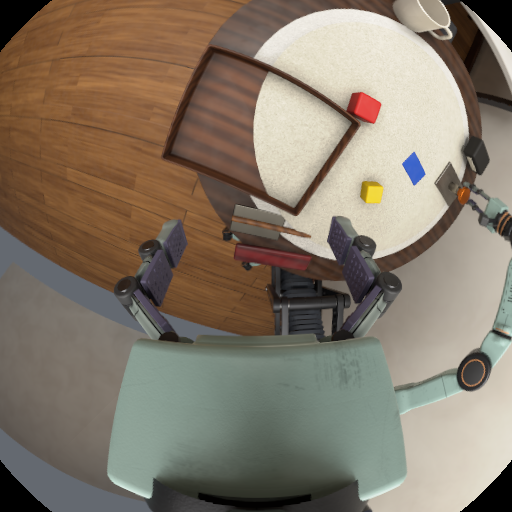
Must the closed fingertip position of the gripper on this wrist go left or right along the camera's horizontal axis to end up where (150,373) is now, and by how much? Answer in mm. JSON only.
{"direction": "left", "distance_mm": 29}

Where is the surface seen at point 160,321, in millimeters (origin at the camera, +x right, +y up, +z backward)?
(-39, -27, -71)

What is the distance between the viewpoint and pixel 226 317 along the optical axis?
2238 mm

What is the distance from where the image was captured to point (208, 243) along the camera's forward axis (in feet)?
4.986

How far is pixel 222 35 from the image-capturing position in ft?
0.653

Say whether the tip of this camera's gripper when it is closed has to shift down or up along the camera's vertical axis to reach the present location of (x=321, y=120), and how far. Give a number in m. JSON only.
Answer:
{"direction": "up", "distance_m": 0.249}

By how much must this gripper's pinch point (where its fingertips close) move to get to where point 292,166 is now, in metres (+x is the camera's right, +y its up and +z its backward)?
(0.076, 0.169, -0.244)

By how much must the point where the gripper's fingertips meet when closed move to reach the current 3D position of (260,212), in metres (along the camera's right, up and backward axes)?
(0.010, 0.084, -0.325)

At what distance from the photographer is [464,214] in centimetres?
57.8

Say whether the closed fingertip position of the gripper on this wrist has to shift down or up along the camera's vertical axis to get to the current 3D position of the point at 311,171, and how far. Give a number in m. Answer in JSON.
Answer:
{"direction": "up", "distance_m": 0.163}

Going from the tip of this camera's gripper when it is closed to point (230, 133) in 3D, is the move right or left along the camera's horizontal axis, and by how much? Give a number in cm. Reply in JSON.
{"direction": "left", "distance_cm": 5.2}

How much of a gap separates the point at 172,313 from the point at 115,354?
4.516 ft

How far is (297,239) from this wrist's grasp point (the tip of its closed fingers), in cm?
39.6

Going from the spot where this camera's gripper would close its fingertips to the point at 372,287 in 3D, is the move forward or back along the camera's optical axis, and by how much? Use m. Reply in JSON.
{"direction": "back", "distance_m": 0.050}

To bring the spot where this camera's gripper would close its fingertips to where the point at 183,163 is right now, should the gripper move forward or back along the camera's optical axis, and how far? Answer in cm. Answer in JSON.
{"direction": "forward", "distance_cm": 21.5}

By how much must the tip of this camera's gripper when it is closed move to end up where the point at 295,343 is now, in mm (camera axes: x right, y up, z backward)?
(11, -45, 85)

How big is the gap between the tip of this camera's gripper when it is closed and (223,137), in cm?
31.0

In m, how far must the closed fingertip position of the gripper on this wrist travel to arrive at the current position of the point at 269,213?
0.338

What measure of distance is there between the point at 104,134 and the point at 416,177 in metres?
1.668
